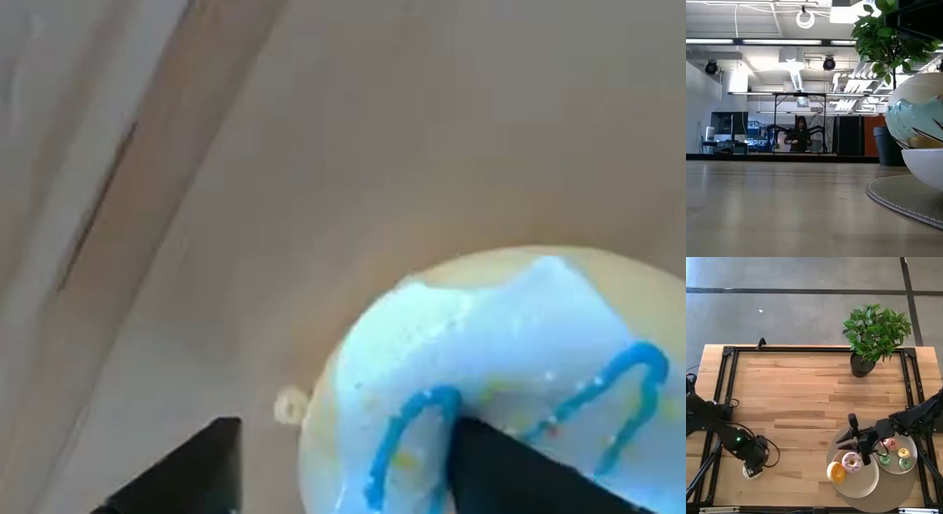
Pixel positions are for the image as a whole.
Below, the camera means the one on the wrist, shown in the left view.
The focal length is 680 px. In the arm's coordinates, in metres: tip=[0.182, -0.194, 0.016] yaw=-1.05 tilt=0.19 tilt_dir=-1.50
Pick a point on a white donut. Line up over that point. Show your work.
White donut: at (408, 448)
Where the gripper would land: (358, 456)
Error right in the image ≈ 0.004 m
Error up in the image ≈ 0.006 m
Image right, in the arm's axes = (cos(yaw), sin(yaw)) = (cos(-1.05), sin(-1.05)) = (0.498, -0.867)
Image up, in the arm's axes = (-sin(yaw), cos(yaw)) = (0.867, 0.498)
Move = error right * image right + error up * image up = 0.004 * (0.498, -0.867) + 0.006 * (0.867, 0.498) = (0.007, 0.000) m
Goal = tip + move = (0.182, -0.194) + (0.007, 0.000) = (0.189, -0.194) m
Length of the move = sqrt(0.007^2 + 0.000^2) = 0.007 m
Lined up before the move (within 0.02 m)? 0.007 < 0.02, so yes
